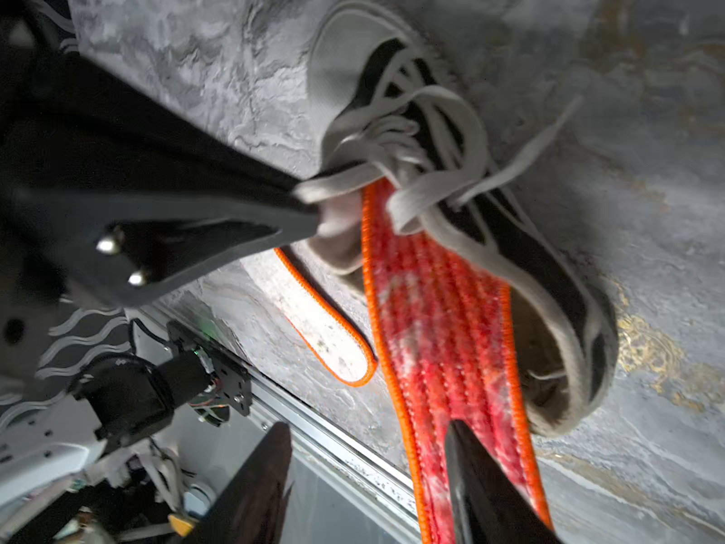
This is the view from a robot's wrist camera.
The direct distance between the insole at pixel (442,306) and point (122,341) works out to 74 centimetres.
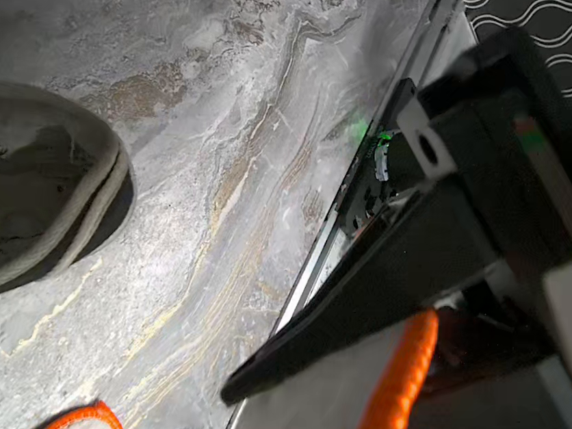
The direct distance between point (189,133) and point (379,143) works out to 22 centimetres.
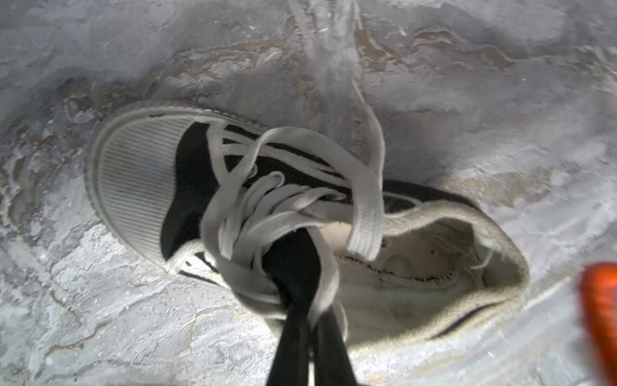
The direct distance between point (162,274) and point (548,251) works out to 30 centimetres.
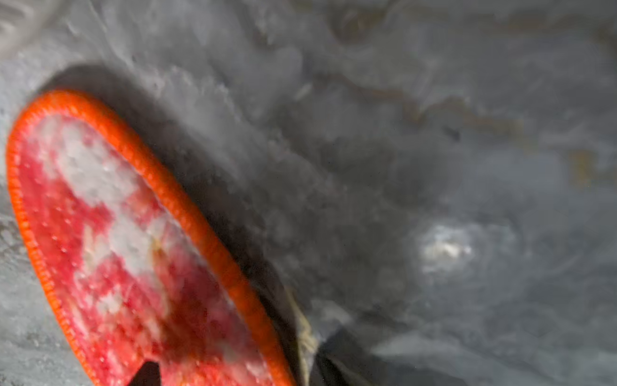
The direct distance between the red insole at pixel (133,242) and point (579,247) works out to 11 centimetres.
